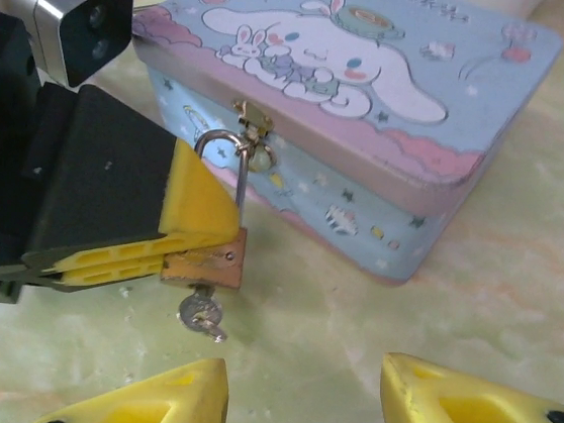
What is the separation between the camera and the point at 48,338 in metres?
0.174

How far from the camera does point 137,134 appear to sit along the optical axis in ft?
0.425

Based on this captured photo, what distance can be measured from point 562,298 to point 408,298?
0.074 metres

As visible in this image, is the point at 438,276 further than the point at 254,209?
No

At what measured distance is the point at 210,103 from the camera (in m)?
0.184

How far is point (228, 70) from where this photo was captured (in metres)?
0.170

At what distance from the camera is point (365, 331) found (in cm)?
17.3

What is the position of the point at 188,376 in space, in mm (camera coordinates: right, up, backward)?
(-19, -34, -81)

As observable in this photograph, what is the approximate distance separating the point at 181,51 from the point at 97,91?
62 millimetres

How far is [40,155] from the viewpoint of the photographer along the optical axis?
4.77 inches

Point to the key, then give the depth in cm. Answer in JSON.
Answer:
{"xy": [203, 316], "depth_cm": 14.5}

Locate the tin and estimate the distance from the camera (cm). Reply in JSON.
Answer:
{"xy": [395, 128], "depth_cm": 14.5}

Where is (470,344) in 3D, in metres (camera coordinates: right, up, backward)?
(0.083, -0.059, -0.168)

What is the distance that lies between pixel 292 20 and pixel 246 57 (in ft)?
0.123

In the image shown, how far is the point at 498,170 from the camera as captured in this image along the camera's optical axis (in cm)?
23.1

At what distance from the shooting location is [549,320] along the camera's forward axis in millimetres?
174

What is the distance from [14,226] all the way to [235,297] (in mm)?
96

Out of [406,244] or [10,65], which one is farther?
[406,244]
